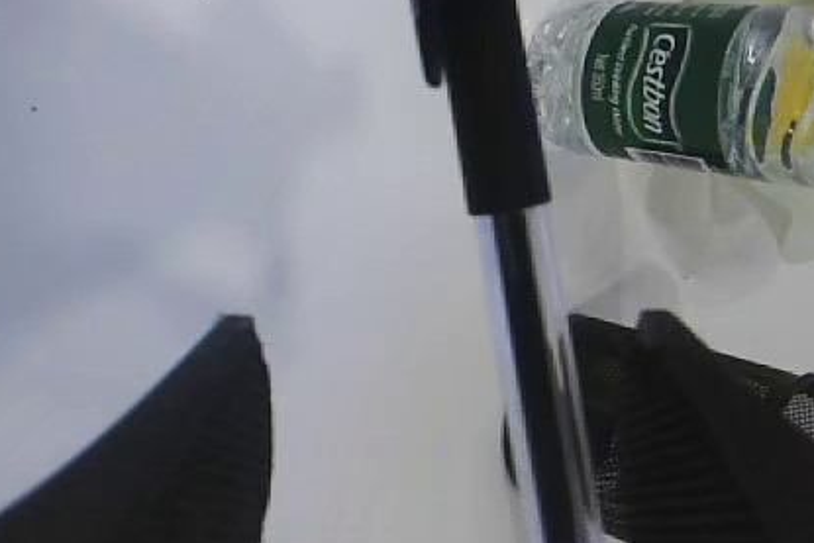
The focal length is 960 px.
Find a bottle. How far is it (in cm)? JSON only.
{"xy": [811, 97], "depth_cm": 30.9}
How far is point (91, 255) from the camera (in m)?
0.25
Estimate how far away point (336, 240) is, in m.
0.31
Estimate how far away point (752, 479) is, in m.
0.08
